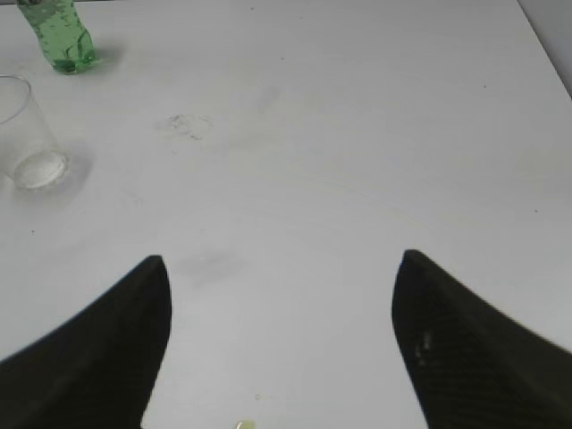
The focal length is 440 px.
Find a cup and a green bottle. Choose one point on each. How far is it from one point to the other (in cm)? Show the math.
Cup: at (32, 160), depth: about 41.8 cm
Green bottle: at (66, 44), depth: about 53.0 cm
Offset across the image: about 15.1 cm
Depth offset = 53.0 - 41.8 = 11.2 cm
Total distance = sqrt(offset across the image^2 + depth offset^2) = sqrt(15.1^2 + 11.2^2) = 18.8 cm
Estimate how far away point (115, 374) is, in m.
0.08
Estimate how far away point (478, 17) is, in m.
0.59
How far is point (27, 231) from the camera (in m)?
0.41
